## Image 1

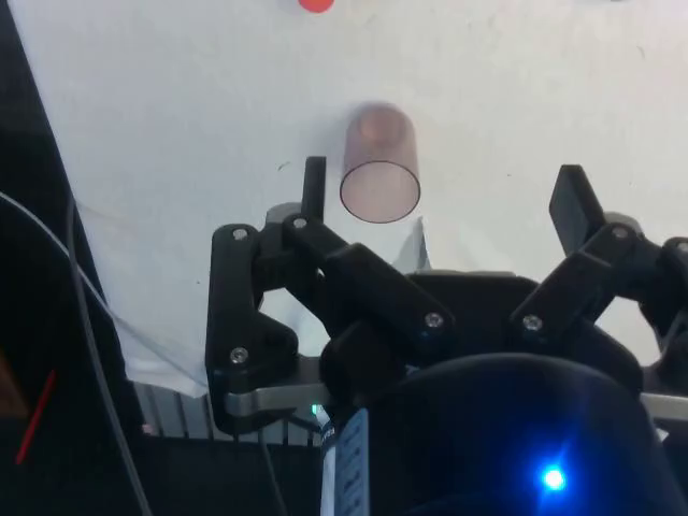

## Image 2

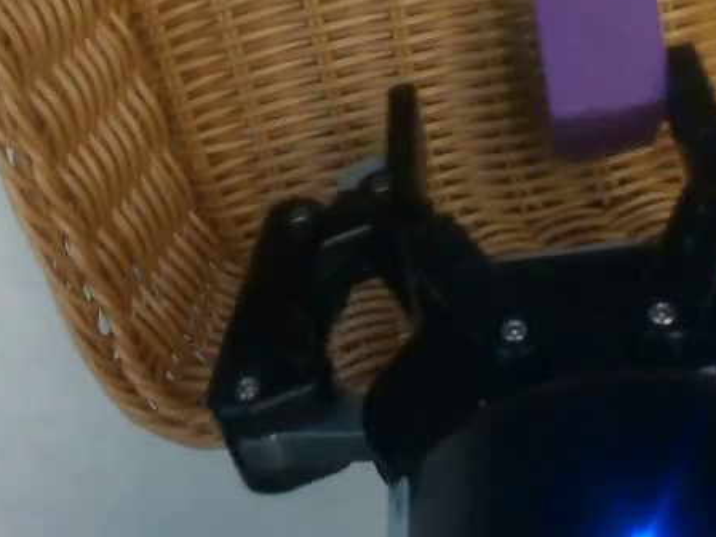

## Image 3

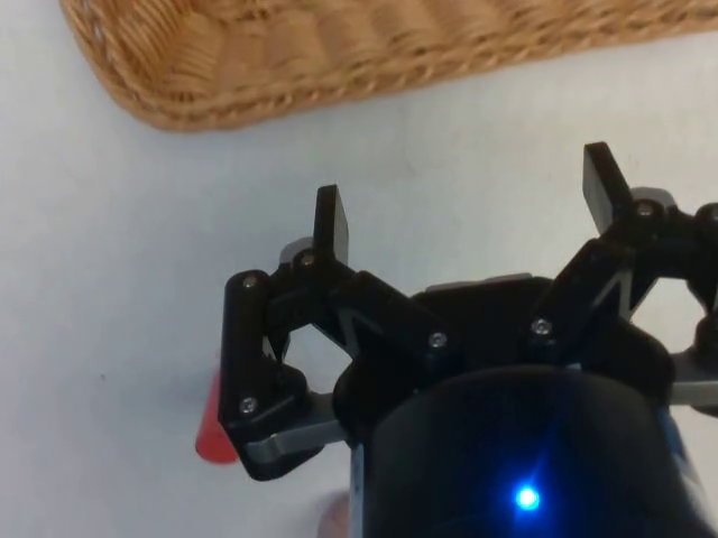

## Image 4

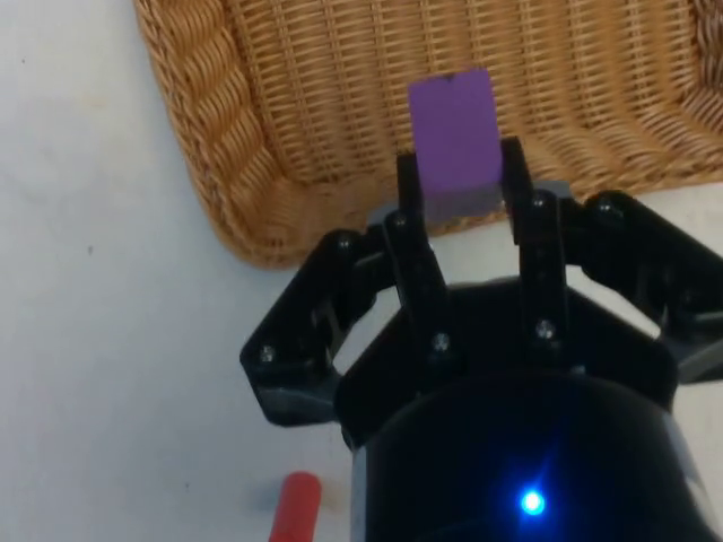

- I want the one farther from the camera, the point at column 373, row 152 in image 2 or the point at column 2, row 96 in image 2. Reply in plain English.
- The point at column 373, row 152 in image 2, it's more distant.
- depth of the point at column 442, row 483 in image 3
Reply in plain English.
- Roughly 0.107 m from the viewpoint.
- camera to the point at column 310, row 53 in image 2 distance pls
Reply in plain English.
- Its depth is about 0.287 m.
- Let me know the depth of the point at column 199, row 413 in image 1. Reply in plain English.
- 1.011 m or so.
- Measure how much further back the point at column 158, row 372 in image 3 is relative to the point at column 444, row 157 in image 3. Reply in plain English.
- Around 0.081 m, I think.
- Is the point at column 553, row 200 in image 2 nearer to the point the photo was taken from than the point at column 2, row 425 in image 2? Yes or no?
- yes
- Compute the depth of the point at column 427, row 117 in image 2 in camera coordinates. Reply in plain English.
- Roughly 0.292 m from the viewpoint.
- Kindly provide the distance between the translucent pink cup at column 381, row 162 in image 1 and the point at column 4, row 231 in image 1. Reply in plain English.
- ~1.082 m
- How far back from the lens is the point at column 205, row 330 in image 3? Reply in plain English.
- It's about 0.419 m away.
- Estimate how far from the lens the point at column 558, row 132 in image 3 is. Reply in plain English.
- About 0.350 m.
